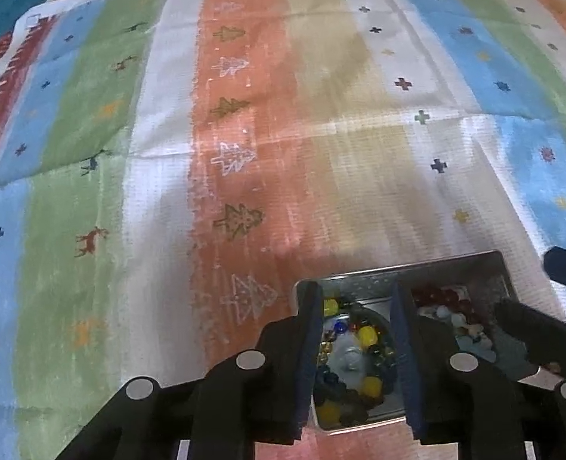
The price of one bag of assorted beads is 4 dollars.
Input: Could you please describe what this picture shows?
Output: The picture shows dark gripper fingers in front of a grey tray holding small, colourful bead-like items, which rests on a striped cloth decorated with small printed motifs.
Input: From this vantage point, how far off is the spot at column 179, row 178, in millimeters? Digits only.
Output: 323
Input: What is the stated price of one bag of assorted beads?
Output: 4 dollars
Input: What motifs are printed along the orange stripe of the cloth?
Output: The orange stripe is printed with outlined shapes resembling trees or leaves.
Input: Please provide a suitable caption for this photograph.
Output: A robotic gripper is positioned over a tray of colourful beads.
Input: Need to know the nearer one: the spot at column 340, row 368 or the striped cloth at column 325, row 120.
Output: spot at column 340, row 368
